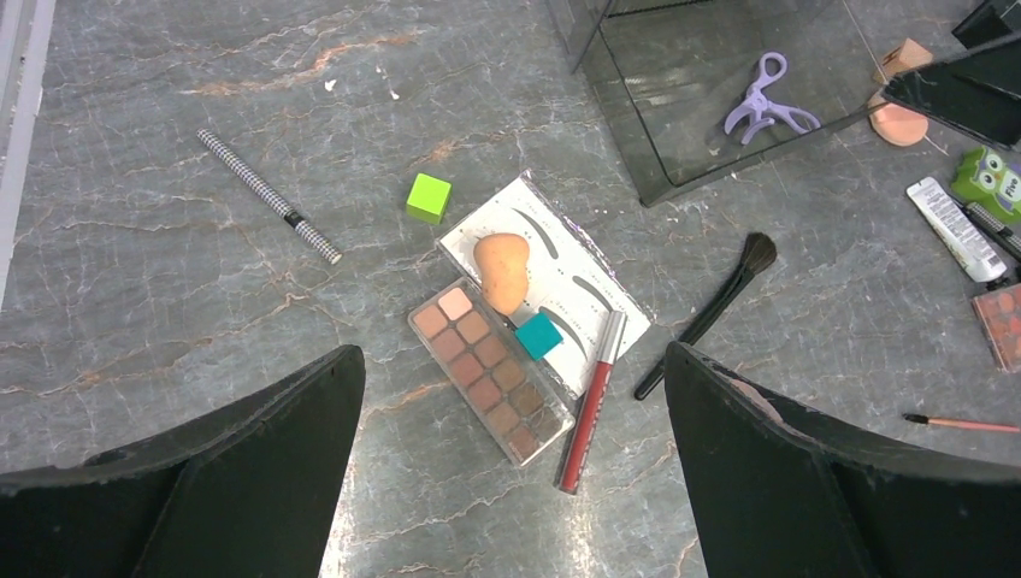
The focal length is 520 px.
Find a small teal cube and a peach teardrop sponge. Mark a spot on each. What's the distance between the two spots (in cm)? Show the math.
Small teal cube: at (539, 336), depth ~ 35.4 cm
Peach teardrop sponge: at (502, 267), depth ~ 34.8 cm
Offset in the image plane ~ 5.3 cm
Depth offset = 35.4 - 34.8 = 0.6 cm
Distance = sqrt(offset in the image plane**2 + depth offset**2) = sqrt(5.3**2 + 0.6**2) = 5.3 cm
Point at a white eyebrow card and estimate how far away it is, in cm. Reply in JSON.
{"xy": [542, 234], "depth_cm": 39.5}
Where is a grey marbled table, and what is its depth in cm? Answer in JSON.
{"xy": [181, 361], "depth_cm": 32.9}
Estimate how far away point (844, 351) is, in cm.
42.9
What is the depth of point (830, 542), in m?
0.07
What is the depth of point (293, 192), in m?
0.36
